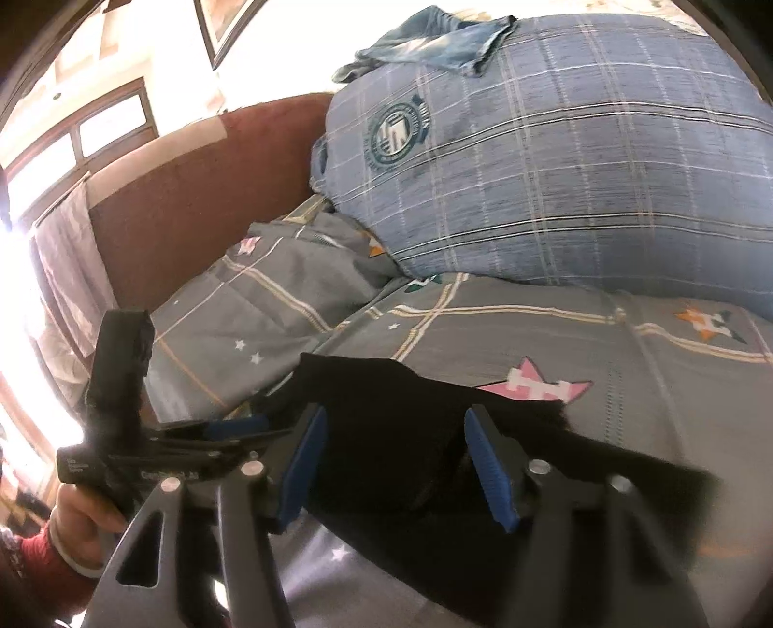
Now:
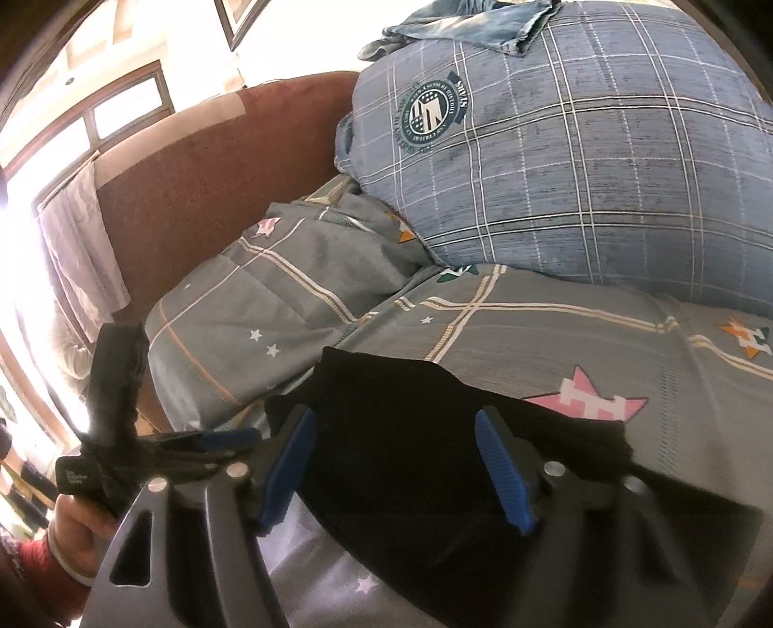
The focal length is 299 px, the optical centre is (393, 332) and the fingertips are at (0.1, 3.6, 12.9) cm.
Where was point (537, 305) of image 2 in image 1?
[495, 307]
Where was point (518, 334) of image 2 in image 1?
[474, 333]
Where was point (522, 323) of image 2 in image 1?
[478, 324]
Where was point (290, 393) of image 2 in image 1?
[272, 395]
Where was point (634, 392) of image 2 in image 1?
[579, 377]
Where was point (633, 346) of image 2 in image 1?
[581, 337]
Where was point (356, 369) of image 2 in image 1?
[333, 371]
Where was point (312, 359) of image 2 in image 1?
[291, 364]
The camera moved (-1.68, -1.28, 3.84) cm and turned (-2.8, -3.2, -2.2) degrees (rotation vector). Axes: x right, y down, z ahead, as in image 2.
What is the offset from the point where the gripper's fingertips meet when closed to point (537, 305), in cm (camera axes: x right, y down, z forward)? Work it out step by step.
Same point in image 1: (495, 307)
Lens distortion: too large to triangulate
Depth ≈ 31.5 cm
Right of the camera ≈ 16.6 cm
Down from the camera ≈ -3.1 cm
Offset = (right, down, depth) − fingertips = (16.6, -3.1, 31.5) − (0.1, 3.6, 12.9) = (16.5, -6.7, 18.6) cm
If I closed now, would that point be between the fingertips? no
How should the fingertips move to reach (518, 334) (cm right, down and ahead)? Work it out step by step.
Same point in image 1: (474, 333)
Lens distortion: too large to triangulate
Depth ≈ 28.2 cm
Right of the camera ≈ 12.6 cm
Down from the camera ≈ 0.2 cm
Offset = (right, down, depth) − fingertips = (12.6, 0.2, 28.2) − (0.1, 3.6, 12.9) = (12.5, -3.4, 15.3) cm
If I closed now, would that point be between the fingertips? no
